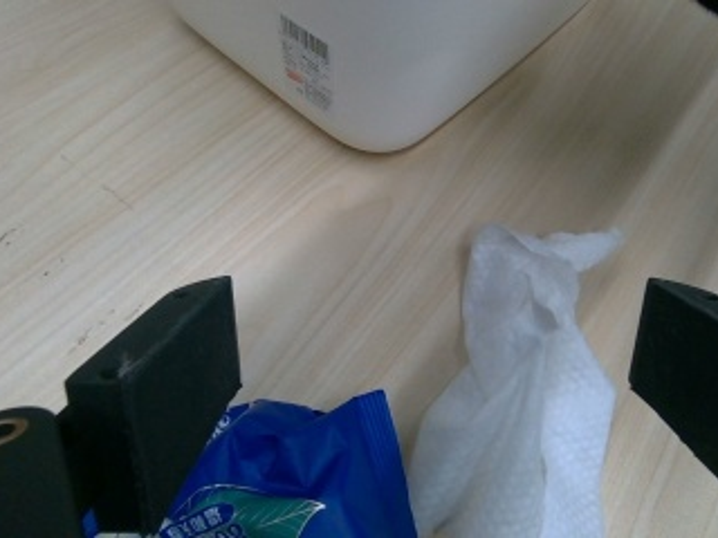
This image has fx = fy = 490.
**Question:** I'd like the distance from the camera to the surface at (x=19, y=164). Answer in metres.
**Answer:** 0.225

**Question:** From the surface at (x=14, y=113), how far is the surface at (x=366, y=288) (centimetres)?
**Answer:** 18.5

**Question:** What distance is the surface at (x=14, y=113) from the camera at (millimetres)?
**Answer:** 237

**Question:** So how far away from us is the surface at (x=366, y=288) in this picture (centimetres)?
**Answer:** 20.5

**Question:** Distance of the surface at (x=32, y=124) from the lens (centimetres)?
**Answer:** 23.5

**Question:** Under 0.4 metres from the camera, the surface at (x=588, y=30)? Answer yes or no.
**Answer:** Yes.

